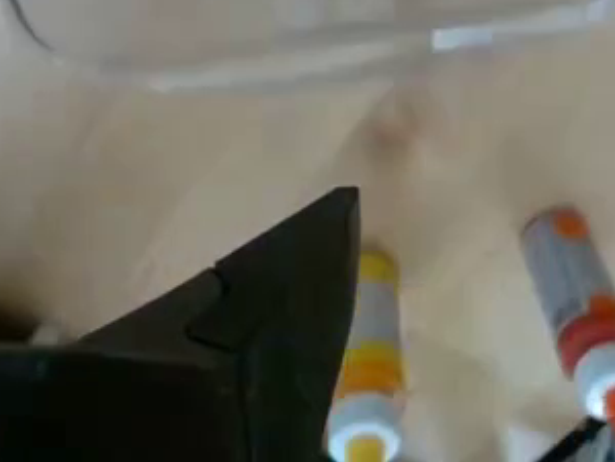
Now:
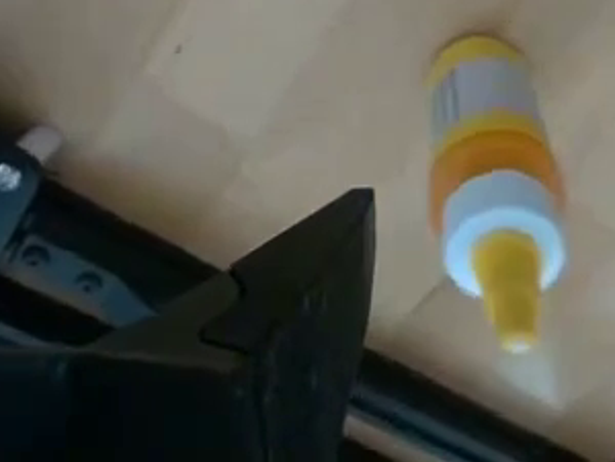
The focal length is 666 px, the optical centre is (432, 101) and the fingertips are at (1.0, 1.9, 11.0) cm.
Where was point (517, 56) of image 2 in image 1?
[390, 269]
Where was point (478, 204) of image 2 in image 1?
[351, 415]
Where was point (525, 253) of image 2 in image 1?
[375, 450]
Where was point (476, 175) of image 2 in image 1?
[352, 392]
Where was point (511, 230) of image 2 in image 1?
[367, 434]
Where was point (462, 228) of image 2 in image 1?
[341, 432]
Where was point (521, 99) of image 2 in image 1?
[386, 322]
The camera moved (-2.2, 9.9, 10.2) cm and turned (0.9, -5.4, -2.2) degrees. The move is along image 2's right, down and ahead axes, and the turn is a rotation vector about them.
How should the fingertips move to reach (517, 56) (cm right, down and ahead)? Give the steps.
Same point in image 1: (390, 269)
Lens distortion: small
Corrected for the turn = (390, 269) rotated by (-0.9, 5.4, 2.2) degrees = (446, 279)
Disparity in y = 279 − 56 = 223 px
Pixels from centre = 279 − 101 = 178 px
Depth = (focal length × move down − pixels from centre × move ahead) / disparity = (666 × 9.9 − 178 × 10.2) / 223 = (6593.4 − 1815.6) / 223 = 4777.8 / 223 = 21.4 cm
Right of the camera = (x − centre x) × depth / focal length = (517 − 432) × 21.4 / 666 = 2.7 cm
Down from the camera = (y − centre y) × depth / focal length = (56 − 101) × 21.4 / 666 = -1.4 cm
Offset = (right, down, depth) − fingertips = (2.7, -1.4, 21.4) − (1.0, 1.9, 11.0) = (1.7, -3.3, 10.4) cm
Is that point where the fingertips would close? no
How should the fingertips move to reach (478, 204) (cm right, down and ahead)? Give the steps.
Same point in image 1: (351, 415)
Lens distortion: small
Corrected for the turn = (351, 415) rotated by (-0.9, 5.4, 2.2) degrees = (402, 423)
Disparity in y = 423 − 204 = 219 px
Pixels from centre = 423 − 101 = 322 px
Depth = (focal length × move down − pixels from centre × move ahead) / disparity = (666 × 9.9 − 322 × 10.2) / 219 = (6593.4 − 3284.4) / 219 = 3309 / 219 = 15.1 cm
Right of the camera = (x − centre x) × depth / focal length = (478 − 432) × 15.1 / 666 = 1.0 cm
Down from the camera = (y − centre y) × depth / focal length = (204 − 101) × 15.1 / 666 = 2.3 cm
Offset = (right, down, depth) − fingertips = (1.0, 2.3, 15.1) − (1.0, 1.9, 11.0) = (0.0, 0.4, 4.1) cm
Is that point where the fingertips would close? no
